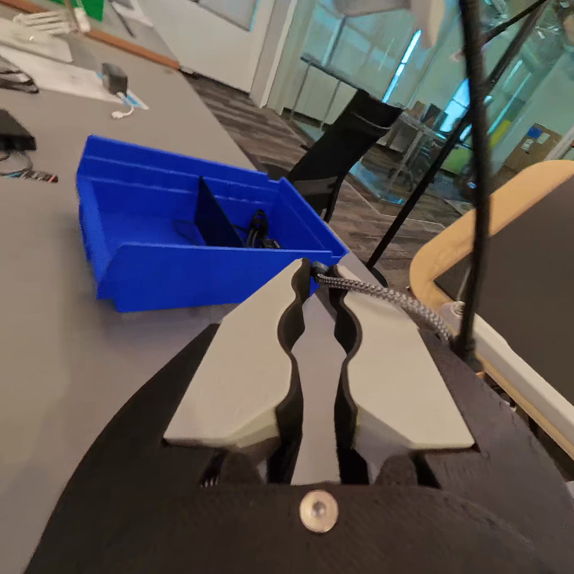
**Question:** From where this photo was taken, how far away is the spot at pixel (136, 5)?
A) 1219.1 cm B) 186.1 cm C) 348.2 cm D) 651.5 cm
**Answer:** B

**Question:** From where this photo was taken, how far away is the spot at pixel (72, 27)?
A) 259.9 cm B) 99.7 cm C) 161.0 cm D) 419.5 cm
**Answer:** B

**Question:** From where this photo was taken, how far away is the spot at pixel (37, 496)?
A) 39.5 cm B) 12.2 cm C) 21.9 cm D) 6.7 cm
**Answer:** C

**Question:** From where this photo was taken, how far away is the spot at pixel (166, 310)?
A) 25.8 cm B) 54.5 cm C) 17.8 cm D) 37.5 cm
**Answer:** D

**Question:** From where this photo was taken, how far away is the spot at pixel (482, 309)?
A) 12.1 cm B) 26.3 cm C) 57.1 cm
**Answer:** B

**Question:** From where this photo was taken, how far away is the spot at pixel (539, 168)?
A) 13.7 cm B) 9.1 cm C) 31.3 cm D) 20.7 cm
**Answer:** C

